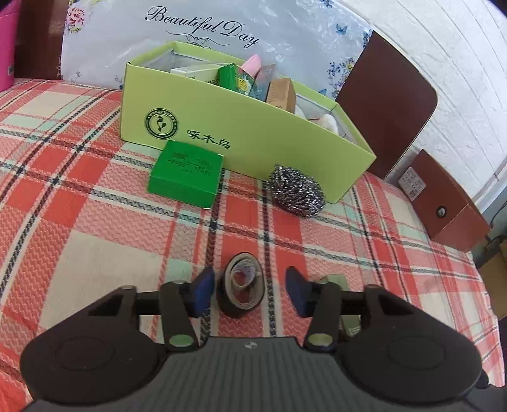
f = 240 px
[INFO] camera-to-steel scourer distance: 22.7 centimetres.
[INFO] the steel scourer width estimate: 4.2 centimetres.
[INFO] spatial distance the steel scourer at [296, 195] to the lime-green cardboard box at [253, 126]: 7.8 centimetres.
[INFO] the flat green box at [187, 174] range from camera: 19.8 centimetres.
